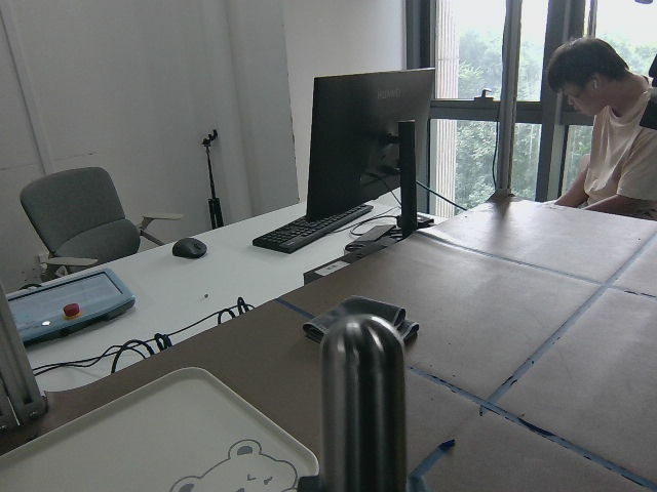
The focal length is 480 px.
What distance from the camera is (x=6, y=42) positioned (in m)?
1.970

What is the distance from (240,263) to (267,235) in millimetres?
166

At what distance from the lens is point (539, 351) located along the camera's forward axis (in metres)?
0.645

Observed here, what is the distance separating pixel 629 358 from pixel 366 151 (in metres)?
0.694

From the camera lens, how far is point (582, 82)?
168.4cm

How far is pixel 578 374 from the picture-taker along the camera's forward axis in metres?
0.593

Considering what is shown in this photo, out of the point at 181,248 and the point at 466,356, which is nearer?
the point at 466,356

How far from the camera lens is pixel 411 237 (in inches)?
42.75

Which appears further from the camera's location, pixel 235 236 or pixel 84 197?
pixel 84 197

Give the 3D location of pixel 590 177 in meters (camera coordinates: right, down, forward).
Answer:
(1.000, -0.272, 1.823)

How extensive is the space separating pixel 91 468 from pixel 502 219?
38.78 inches

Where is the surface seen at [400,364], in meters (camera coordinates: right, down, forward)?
(0.018, 0.029, 0.118)

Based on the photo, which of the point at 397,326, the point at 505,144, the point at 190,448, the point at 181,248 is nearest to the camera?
the point at 190,448

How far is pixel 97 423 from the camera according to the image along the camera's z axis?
0.566 metres

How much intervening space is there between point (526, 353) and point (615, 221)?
0.625 meters

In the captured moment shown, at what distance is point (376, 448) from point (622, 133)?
6.276 feet

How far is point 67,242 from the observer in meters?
1.788

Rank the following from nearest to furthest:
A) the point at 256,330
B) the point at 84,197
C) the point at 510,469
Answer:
the point at 510,469 < the point at 256,330 < the point at 84,197

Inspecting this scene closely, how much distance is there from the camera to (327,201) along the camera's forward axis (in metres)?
1.067

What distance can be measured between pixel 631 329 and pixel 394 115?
2.348 ft

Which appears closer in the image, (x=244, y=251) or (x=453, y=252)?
(x=453, y=252)

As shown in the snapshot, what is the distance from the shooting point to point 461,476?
0.463 m

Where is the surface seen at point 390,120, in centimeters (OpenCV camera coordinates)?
(15.0, -31.3, 116.3)
